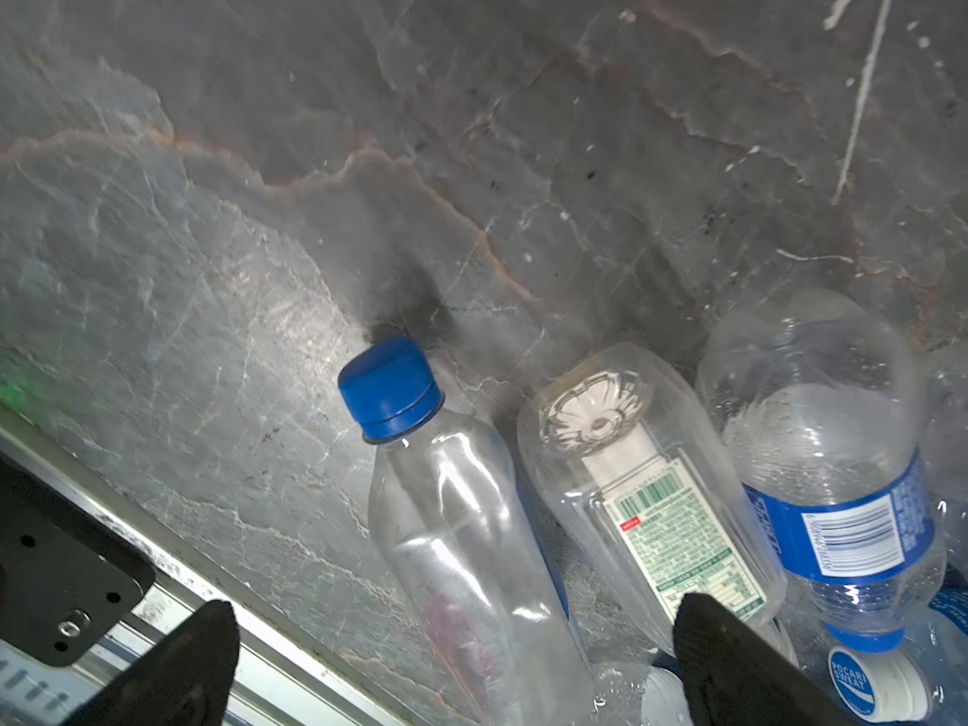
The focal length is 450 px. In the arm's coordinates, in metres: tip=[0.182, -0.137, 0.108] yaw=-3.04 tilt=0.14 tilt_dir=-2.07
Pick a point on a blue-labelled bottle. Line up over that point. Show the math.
Blue-labelled bottle: at (451, 535)
Going straight down, the gripper lands at: (439, 474)
Offset right in the picture ≈ 0.003 m
Offset up in the picture ≈ -0.017 m
Picture right, in the arm's axes = (cos(yaw), sin(yaw)) = (cos(-3.04), sin(-3.04)) = (-0.995, -0.101)
Picture up, in the arm's axes = (-sin(yaw), cos(yaw)) = (0.101, -0.995)
Move = offset right × picture right + offset up × picture up = 0.003 × (-0.995, -0.101) + (-0.017) × (0.101, -0.995) = (-0.005, 0.017) m
Target = tip + move = (0.182, -0.137) + (-0.005, 0.017) = (0.177, -0.120) m
Distance to move = √((-0.005)² + 0.017²) = 0.018 m
Lined up before moving (within 0.02 m)? 0.018 < 0.02, so yes
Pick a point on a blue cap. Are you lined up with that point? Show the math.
Blue cap: at (393, 395)
Going straight down, the gripper lands at: (439, 474)
Offset right in the picture ≈ -0.015 m
Offset up in the picture ≈ 0.025 m
Picture right, in the arm's axes = (cos(yaw), sin(yaw)) = (cos(-3.04), sin(-3.04)) = (-0.995, -0.101)
Picture up, in the arm's axes = (-sin(yaw), cos(yaw)) = (0.101, -0.995)
Move = offset right × picture right + offset up × picture up = -0.015 × (-0.995, -0.101) + 0.025 × (0.101, -0.995) = (0.017, -0.023) m
Target = tip + move = (0.182, -0.137) + (0.017, -0.023) = (0.199, -0.160) m
Distance to move = √(0.017² + (-0.023)²) = 0.029 m
Lined up (within 0.02 m)? 0.029 ≥ 0.02, so no
